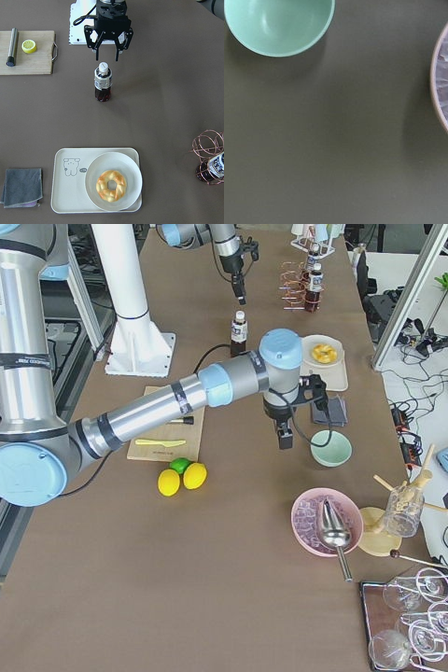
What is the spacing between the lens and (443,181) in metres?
0.431

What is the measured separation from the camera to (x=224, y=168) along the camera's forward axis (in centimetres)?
43.9

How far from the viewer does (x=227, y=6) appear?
0.398m

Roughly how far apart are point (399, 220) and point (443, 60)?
19.7cm

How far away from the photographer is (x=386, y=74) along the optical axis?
44.1 centimetres

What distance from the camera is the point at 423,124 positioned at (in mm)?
436

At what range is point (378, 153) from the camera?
0.435 metres

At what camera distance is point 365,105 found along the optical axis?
440mm

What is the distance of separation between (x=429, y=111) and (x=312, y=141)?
5.88 inches

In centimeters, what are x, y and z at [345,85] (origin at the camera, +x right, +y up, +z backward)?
(1.2, 3.4, -44.2)

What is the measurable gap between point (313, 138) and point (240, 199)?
12.1cm

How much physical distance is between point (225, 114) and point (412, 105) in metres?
0.240

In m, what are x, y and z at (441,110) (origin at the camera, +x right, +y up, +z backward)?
(0.112, 0.002, -0.378)

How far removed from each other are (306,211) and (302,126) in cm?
10.5

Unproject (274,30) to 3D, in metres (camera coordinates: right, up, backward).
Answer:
(-0.081, 0.107, -0.442)

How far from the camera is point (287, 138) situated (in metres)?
0.440

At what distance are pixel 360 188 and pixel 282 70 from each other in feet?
0.587

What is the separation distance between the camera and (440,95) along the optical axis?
1.245 ft
